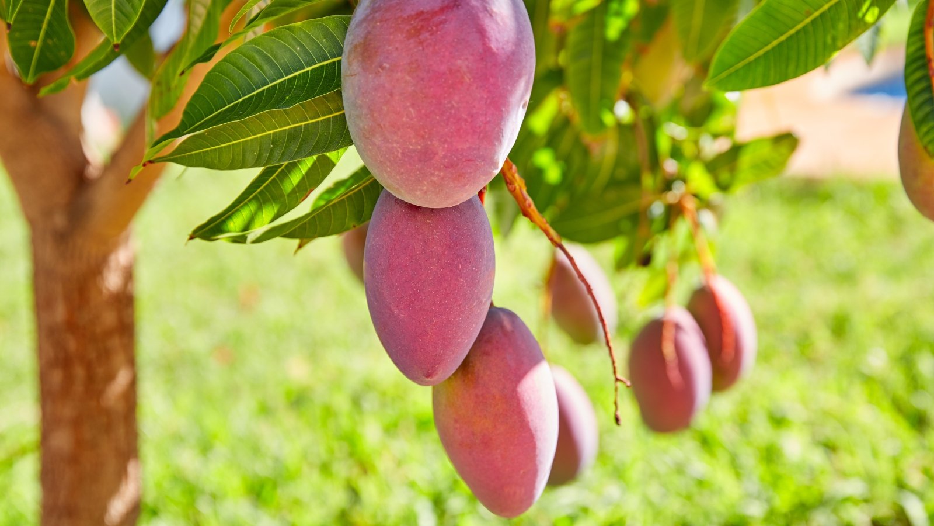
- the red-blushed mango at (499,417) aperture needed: 7.5 cm
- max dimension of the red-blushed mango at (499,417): 12.8 cm
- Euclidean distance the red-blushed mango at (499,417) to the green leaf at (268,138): 22.9 cm
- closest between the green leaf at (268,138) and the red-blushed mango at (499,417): The green leaf
